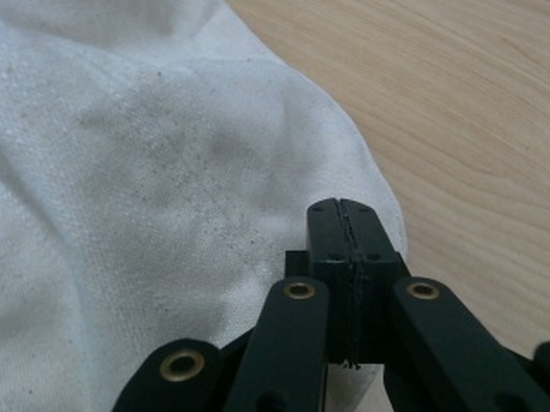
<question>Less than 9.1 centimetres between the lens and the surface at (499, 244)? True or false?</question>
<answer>false</answer>
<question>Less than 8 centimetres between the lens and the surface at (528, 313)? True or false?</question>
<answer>false</answer>
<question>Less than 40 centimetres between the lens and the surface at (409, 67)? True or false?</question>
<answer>true</answer>
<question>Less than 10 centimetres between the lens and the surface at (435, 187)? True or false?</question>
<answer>false</answer>
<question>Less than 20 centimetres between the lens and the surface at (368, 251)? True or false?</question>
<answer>true</answer>
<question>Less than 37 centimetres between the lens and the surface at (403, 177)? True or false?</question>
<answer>true</answer>
